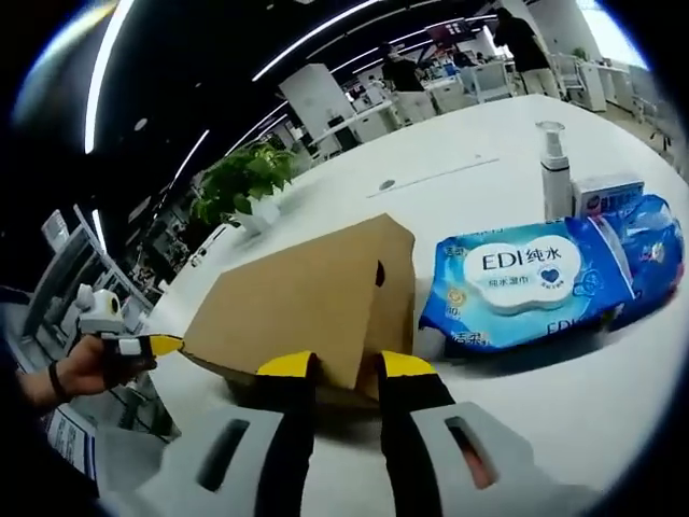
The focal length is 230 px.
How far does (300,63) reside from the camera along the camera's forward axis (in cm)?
367.0

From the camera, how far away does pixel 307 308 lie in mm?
155

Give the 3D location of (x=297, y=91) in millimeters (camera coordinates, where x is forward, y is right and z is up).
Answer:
(4154, -1100, 3775)

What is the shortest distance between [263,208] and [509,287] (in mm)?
713

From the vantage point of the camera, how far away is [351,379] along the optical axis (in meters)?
0.100

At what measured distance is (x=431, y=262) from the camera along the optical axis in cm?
25.6

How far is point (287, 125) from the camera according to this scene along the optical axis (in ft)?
16.047

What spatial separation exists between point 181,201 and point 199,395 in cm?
616.2

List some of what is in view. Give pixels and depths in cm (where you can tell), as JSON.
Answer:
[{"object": "pump bottle", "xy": [554, 172]}, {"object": "box", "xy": [291, 307], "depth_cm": 16.6}, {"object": "small carton", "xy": [608, 194]}]

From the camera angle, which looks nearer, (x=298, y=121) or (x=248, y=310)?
(x=248, y=310)

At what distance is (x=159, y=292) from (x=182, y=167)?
3117 mm

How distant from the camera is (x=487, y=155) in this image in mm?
360

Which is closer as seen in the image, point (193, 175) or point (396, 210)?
point (396, 210)

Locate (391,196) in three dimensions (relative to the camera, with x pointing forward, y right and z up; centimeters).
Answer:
(43.0, 9.0, 11.5)

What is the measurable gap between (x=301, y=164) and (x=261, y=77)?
2.079 meters

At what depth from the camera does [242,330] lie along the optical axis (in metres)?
0.179

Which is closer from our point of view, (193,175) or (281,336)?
(281,336)

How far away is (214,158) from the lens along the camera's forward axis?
483.6cm
